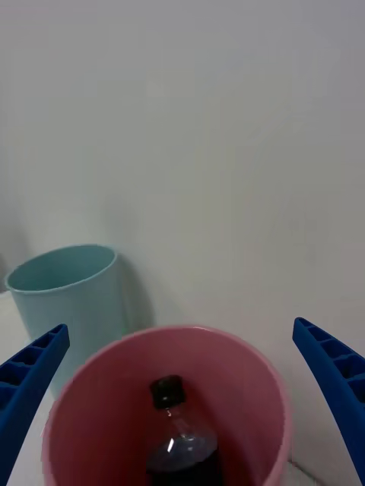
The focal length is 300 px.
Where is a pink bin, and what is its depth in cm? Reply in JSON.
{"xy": [252, 380], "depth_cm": 24.1}
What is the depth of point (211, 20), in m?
0.257
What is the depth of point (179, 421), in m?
0.285
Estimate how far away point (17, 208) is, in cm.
84.1
